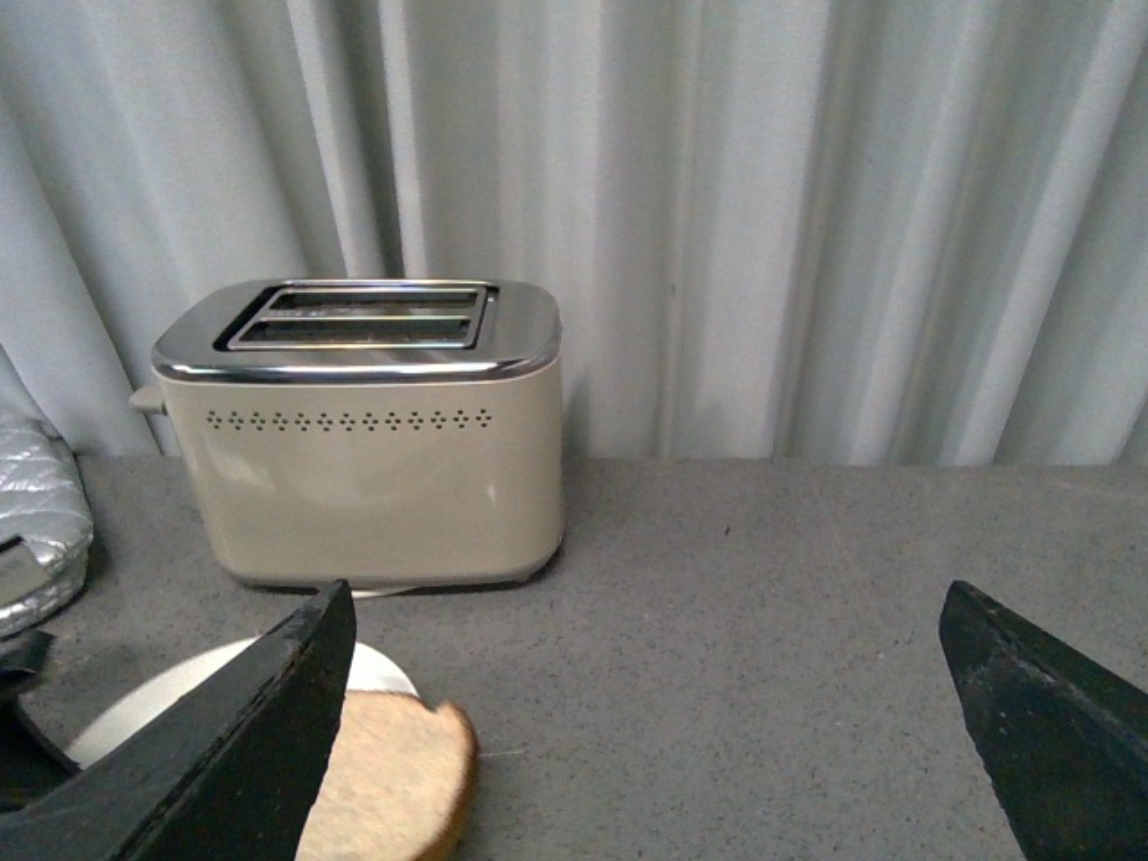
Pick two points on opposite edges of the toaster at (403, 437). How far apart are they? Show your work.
Physical size ≈ 23.7 cm
Endpoints: (178, 437), (560, 437)
Size in pixels = 560 - 178 = 382 px
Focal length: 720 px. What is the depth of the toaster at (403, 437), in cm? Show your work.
Depth = focal length * physical size / size in pixels = 720 * 23.7 / 382 = 44.7 cm
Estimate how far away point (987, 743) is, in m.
0.089
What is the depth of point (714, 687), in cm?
44.0
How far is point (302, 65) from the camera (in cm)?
52.0
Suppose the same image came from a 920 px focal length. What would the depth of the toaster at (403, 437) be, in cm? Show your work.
Depth = focal length * physical size / size in pixels = 920 * 23.7 / 382 = 57.1 cm
